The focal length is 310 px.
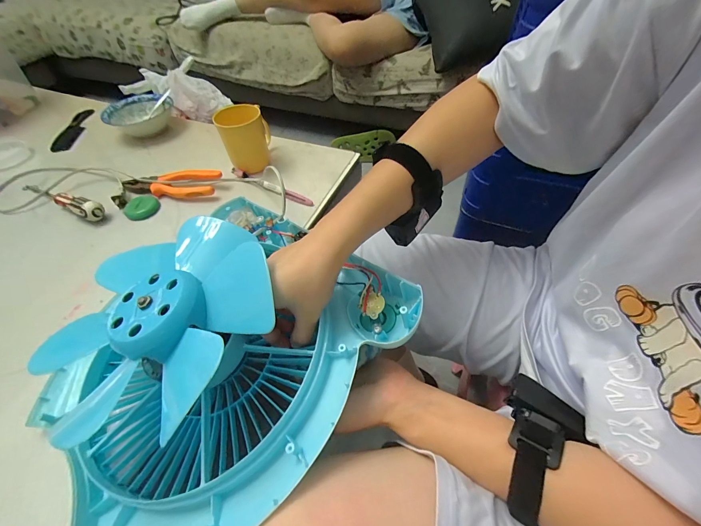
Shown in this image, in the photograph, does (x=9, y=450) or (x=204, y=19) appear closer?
(x=9, y=450)

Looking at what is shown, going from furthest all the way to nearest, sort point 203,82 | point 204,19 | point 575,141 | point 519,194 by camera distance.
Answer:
point 204,19 → point 203,82 → point 519,194 → point 575,141

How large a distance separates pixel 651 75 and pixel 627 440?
0.264m

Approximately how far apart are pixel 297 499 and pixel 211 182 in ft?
1.814

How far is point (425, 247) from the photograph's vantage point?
0.414 metres

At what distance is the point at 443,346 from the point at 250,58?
143.2 centimetres

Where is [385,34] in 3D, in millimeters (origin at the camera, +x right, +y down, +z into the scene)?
(137, -892, 1214)

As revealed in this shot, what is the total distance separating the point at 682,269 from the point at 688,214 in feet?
0.125

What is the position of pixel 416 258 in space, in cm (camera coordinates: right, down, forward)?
(8.6, -0.7, 40.5)

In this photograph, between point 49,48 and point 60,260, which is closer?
point 60,260

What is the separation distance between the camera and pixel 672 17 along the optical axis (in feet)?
0.612

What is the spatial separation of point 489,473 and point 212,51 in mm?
1692

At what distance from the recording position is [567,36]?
0.760ft

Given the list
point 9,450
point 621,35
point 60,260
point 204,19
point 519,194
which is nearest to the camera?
point 621,35

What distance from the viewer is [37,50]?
1637 millimetres

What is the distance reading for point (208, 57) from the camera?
4.405ft

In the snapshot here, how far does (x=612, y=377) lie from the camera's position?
0.862ft

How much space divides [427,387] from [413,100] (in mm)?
1173

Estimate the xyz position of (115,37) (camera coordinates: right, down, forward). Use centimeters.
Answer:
(-108.7, -104.4, 143.8)

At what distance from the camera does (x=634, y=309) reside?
10.03 inches

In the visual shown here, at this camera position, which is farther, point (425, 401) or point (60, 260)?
point (60, 260)

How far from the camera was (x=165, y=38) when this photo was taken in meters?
1.394

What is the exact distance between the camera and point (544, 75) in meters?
0.248
